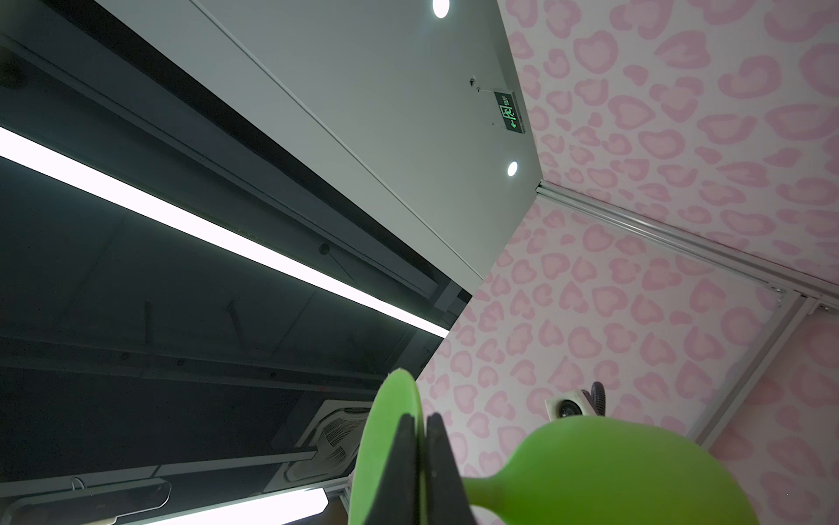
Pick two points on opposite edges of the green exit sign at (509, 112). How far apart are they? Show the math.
Physical size ≈ 27.5 cm
Opposite edges: (503, 93), (516, 131)
Size in the image = √((516 - 503)² + (131 - 93)²) = 40 px
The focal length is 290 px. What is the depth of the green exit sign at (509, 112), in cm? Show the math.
Depth = focal length × physical size / size in the image = 290 × 27.5 / 40 = 199.4 cm
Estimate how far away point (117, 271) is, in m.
1.870
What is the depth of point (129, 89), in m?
1.375
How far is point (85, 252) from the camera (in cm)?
174.0
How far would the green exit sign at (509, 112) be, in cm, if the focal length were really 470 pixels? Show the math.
Depth = focal length × physical size / size in the image = 470 × 27.5 / 40 = 323.1 cm
